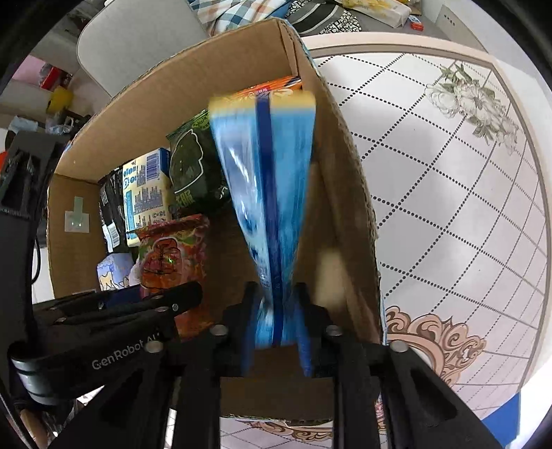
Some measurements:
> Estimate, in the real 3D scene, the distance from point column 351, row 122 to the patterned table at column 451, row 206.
about 13.6 cm
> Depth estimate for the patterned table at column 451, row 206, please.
about 16.8 cm
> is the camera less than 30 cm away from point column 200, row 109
yep
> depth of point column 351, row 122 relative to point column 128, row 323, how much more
about 12.4 cm
